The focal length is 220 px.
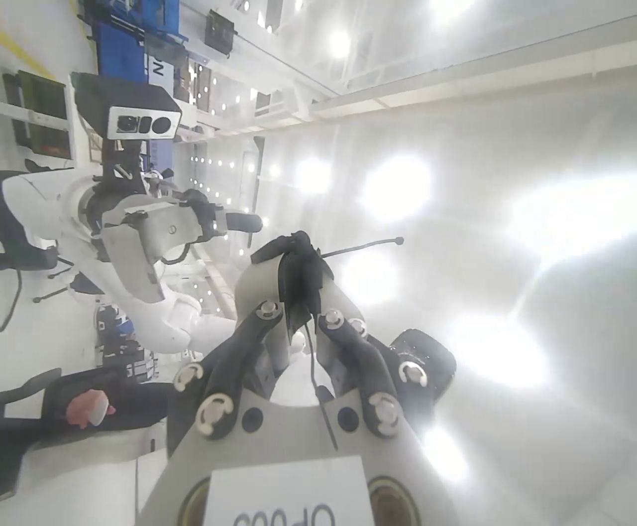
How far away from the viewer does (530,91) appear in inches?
124.96

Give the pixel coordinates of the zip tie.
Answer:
(364, 245)

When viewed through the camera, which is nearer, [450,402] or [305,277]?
[305,277]

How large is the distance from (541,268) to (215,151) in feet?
26.873

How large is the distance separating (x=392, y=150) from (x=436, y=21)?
2.012m

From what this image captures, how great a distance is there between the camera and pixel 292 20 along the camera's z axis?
16.536 ft

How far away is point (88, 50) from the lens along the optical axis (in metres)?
3.742

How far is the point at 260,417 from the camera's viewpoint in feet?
0.210

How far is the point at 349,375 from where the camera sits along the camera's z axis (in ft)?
0.265

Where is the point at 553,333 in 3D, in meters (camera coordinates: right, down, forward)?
(3.392, 0.989, 3.051)

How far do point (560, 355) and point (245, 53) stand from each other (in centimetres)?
763.7

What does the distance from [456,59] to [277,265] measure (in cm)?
548.2

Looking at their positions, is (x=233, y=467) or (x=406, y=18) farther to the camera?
(x=406, y=18)

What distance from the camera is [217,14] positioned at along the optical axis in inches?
162.35

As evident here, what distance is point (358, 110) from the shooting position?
4713mm

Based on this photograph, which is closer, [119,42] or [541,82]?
[541,82]

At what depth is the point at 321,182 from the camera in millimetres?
5342

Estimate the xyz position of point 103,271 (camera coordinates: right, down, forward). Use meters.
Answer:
(-0.285, 0.014, 0.311)
